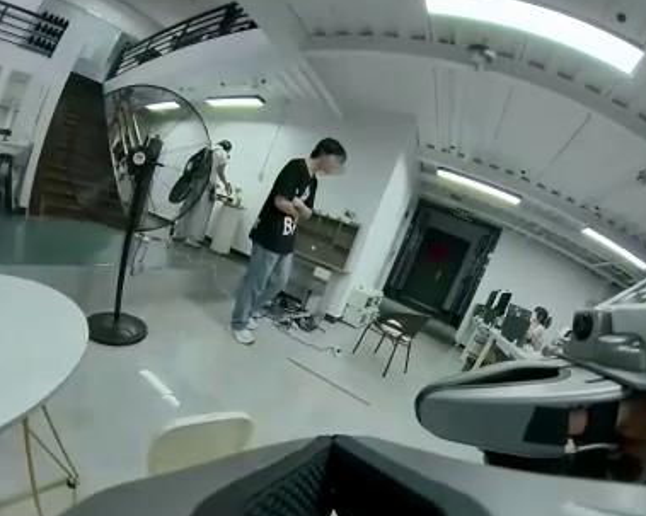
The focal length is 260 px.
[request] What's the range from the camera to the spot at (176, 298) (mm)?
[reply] The camera sees the spot at (176, 298) at a depth of 2214 millimetres.
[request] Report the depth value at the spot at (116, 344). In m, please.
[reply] The depth of the spot at (116, 344) is 1.215 metres.
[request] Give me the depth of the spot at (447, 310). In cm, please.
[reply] The spot at (447, 310) lies at roughly 478.4 centimetres from the camera.
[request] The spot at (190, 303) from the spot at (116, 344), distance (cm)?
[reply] The estimated distance from the spot at (116, 344) to the spot at (190, 303) is 101.8 centimetres.
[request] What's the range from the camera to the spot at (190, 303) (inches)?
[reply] The camera sees the spot at (190, 303) at a depth of 87.9 inches.
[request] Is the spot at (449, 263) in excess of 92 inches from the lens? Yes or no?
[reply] yes
